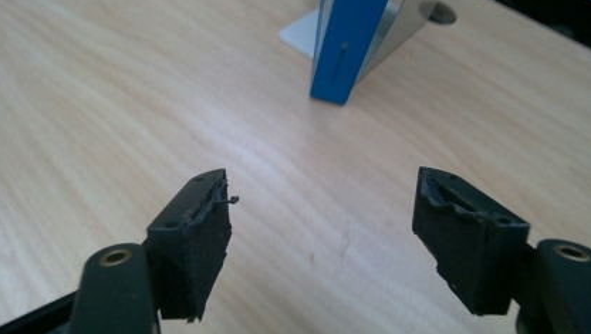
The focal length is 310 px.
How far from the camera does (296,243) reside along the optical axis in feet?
0.56

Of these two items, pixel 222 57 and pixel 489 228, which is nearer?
pixel 489 228

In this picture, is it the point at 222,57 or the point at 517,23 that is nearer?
the point at 222,57

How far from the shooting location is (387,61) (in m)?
0.27

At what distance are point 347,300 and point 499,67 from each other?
263 millimetres

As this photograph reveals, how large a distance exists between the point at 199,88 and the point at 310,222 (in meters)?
0.12

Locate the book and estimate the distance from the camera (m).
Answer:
(350,44), 0.190 m

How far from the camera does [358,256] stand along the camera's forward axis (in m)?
0.17

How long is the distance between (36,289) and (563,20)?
2186 millimetres

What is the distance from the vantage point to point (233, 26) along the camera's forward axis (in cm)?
26.4

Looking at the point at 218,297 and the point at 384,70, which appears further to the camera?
the point at 384,70

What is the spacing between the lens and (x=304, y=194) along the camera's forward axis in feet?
0.62

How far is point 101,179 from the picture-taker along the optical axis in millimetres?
175

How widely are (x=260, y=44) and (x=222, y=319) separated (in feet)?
0.67

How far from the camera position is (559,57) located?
31.0cm

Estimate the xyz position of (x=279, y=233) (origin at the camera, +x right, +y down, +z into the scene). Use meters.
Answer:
(-0.009, 0.037, 0.173)

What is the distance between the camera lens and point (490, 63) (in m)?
0.29

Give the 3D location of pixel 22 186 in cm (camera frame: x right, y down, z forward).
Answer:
(-14.8, 1.1, 16.6)
